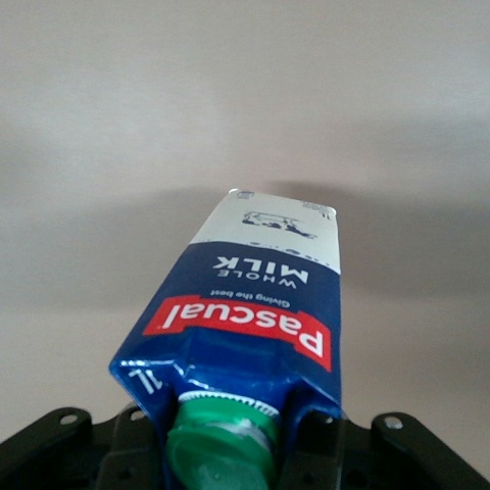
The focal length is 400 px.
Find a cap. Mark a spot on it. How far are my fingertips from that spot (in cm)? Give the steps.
Where the fingertips would meet: at (238, 399), depth ≈ 16.4 cm
Cap: at (221, 439), depth ≈ 9.8 cm
Forward = object depth - fingertip depth = 9.8 - 16.4 = -6.6 cm
Right of the fingertips ≈ 0.0 cm
Down from the fingertips ≈ -1.5 cm
Distance = √(forward² + right² + down²) = √((-6.6)² + 0.0² + (-1.5)²) = 6.8 cm
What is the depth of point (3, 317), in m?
0.393
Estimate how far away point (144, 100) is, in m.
0.329
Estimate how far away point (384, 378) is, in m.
0.395
